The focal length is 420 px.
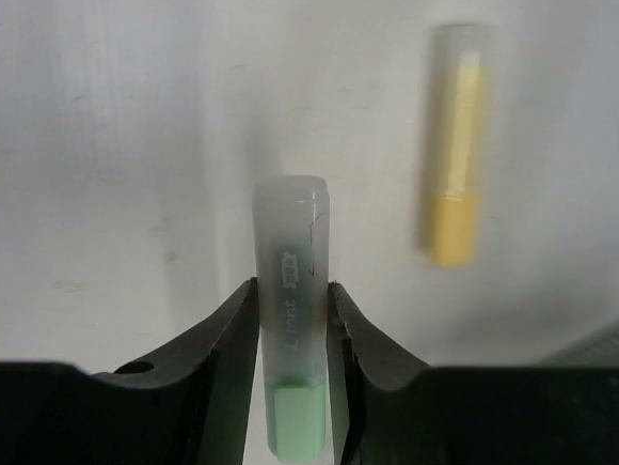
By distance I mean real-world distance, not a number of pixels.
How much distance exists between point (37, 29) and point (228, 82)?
73 millimetres

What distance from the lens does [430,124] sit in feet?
0.676

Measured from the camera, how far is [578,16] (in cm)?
19.9

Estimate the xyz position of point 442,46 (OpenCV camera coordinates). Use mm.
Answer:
(61, -85, 192)

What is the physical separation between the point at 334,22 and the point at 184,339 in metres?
0.147

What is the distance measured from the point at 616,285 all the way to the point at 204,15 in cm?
30.3

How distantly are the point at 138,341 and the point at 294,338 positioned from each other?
4.81 inches

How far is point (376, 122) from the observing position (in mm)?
200

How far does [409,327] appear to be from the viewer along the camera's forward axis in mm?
259

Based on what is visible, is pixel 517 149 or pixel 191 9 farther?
pixel 517 149

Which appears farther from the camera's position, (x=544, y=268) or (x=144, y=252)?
(x=544, y=268)

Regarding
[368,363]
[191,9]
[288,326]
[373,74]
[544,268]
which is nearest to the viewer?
[368,363]

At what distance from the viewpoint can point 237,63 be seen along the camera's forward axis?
17.8cm

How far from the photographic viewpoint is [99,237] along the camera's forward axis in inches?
7.75

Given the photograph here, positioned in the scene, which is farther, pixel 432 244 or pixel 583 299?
pixel 583 299

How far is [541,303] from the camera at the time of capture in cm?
27.4

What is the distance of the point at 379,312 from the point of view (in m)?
0.250

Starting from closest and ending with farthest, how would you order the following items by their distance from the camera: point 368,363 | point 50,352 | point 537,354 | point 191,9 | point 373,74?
point 368,363, point 191,9, point 373,74, point 50,352, point 537,354

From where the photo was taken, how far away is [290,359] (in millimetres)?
144

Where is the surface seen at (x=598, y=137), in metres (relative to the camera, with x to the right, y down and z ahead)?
(0.159, -0.052, 0.229)

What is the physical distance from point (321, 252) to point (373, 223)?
0.088 m

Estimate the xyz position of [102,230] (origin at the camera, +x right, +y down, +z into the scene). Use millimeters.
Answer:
(-97, -1, 196)

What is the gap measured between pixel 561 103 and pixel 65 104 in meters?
0.235
